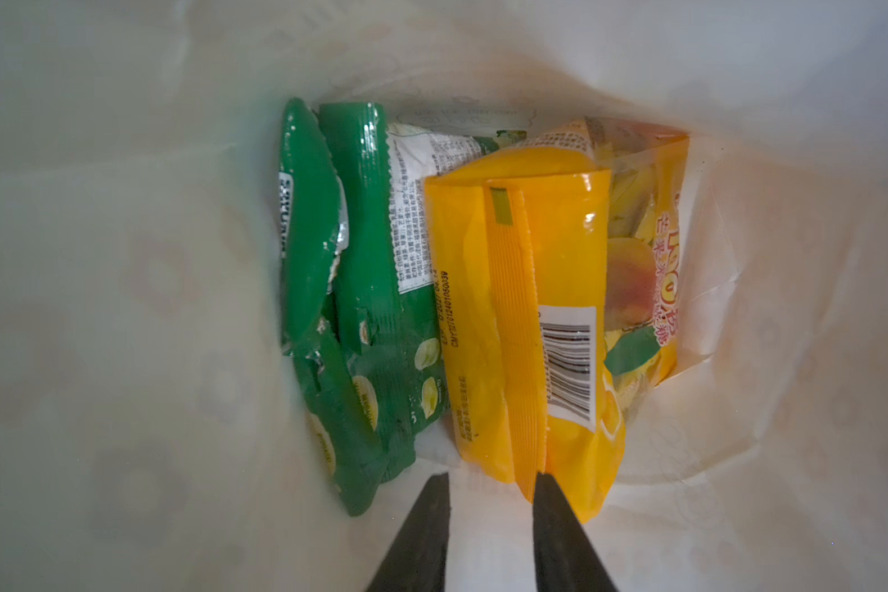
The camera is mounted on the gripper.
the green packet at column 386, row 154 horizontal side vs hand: left
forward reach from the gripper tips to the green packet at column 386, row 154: 8.4cm
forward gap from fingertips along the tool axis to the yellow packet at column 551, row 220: 6.8cm
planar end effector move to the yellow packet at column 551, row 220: right 2.3cm and up 4.3cm
